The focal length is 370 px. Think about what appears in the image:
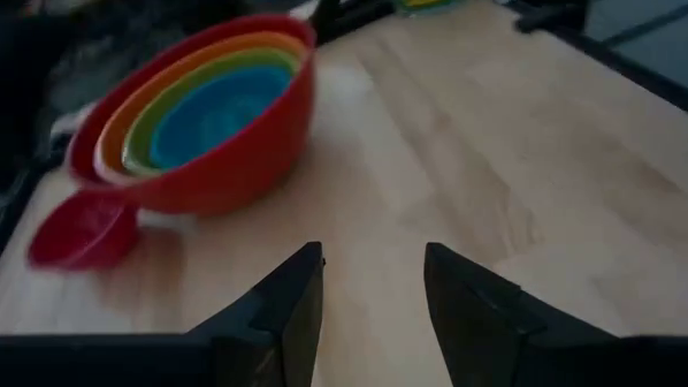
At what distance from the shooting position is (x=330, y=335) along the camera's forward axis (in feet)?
0.86

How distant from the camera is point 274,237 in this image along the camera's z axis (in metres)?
0.34

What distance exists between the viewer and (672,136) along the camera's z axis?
274 millimetres

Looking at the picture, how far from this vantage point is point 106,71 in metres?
3.16

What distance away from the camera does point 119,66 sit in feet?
10.32

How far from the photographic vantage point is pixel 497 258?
0.26m

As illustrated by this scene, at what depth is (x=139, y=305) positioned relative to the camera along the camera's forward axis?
0.34 m

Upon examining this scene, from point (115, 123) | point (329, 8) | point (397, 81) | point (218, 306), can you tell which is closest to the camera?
point (218, 306)

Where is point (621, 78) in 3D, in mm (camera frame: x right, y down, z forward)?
(248, -102, 327)

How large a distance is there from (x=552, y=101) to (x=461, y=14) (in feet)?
0.71

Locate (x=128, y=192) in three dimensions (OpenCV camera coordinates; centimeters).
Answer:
(-16.7, 0.0, 28.9)

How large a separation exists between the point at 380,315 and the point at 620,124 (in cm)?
24.6

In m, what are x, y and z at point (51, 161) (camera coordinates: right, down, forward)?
(-0.463, -0.050, 0.588)

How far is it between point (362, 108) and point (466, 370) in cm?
36.9

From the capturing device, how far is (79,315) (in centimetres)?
35.7

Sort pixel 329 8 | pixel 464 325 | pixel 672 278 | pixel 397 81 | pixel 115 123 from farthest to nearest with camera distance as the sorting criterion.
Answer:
pixel 329 8, pixel 397 81, pixel 115 123, pixel 672 278, pixel 464 325

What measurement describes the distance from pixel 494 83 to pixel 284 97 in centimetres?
22.2

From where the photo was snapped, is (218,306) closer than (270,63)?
Yes

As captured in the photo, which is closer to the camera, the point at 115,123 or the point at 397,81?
the point at 115,123

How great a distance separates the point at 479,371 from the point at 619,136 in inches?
11.77

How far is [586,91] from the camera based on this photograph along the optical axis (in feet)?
1.09

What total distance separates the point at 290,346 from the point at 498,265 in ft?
0.74

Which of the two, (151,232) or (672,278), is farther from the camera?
(151,232)
